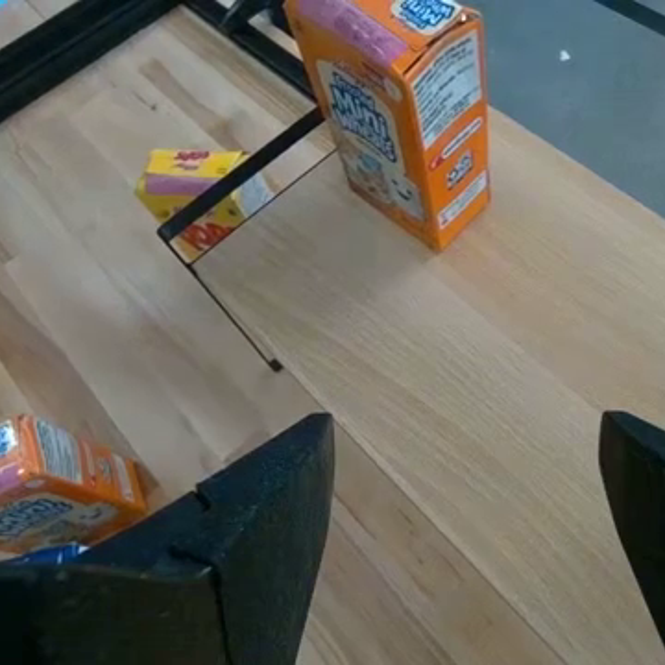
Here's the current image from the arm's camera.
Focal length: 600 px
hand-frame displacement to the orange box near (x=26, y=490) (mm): left 228, down 141, forward 181
